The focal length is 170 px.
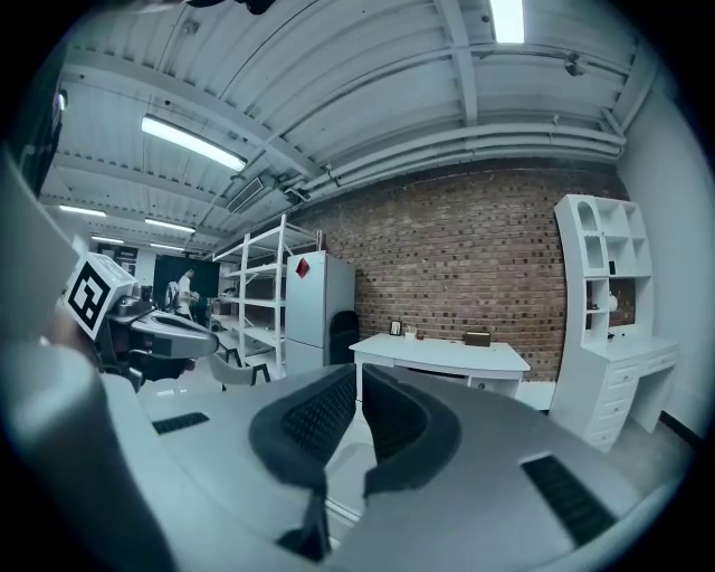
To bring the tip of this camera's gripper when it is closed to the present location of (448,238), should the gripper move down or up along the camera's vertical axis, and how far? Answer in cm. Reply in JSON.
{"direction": "up", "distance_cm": 47.3}

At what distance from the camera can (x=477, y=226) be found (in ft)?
4.234

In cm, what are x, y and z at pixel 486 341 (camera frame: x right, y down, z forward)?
(99.9, 44.2, 106.3)

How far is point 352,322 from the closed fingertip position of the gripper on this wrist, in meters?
1.605

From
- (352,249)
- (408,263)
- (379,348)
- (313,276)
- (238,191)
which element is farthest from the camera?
(238,191)

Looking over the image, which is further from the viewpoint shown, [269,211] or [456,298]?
[269,211]

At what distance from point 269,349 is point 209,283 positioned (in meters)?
1.722

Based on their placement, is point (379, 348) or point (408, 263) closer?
point (379, 348)

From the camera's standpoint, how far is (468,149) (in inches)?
44.78

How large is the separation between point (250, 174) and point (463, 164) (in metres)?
2.791

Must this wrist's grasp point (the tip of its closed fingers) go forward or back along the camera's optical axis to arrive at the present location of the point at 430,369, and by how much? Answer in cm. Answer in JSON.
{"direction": "forward", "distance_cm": 84.2}

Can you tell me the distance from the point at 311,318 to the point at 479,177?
2103 millimetres

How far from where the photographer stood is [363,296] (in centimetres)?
185.7

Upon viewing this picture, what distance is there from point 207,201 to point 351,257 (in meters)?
2.886

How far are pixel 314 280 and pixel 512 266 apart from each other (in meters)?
1.716

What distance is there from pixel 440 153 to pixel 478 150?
0.377m

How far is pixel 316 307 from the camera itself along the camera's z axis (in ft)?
4.588

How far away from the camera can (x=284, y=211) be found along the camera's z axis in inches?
99.87

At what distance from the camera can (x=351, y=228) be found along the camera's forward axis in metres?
2.003

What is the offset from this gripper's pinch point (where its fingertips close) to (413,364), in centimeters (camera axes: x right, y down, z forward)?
(38.5, 47.7, 89.8)

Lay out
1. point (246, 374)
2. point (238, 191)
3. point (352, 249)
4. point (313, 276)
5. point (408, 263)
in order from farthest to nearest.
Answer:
point (238, 191) > point (352, 249) > point (408, 263) > point (313, 276) > point (246, 374)

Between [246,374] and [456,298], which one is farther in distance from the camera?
[456,298]

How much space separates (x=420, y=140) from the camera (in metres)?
1.159

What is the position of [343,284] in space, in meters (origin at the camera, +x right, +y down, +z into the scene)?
(-0.122, 0.007, 1.644)

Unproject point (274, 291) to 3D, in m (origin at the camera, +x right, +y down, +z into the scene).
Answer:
(-1.367, 0.125, 2.660)

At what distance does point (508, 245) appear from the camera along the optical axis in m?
1.143

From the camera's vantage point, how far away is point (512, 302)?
111.2 centimetres
